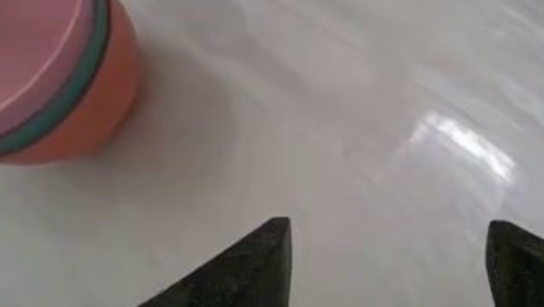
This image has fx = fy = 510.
| camera range to point 423,186 | 0.299 m. |
| point 278,100 z-depth | 0.353 m. |
| estimated depth of point 225,304 | 0.070 m. |
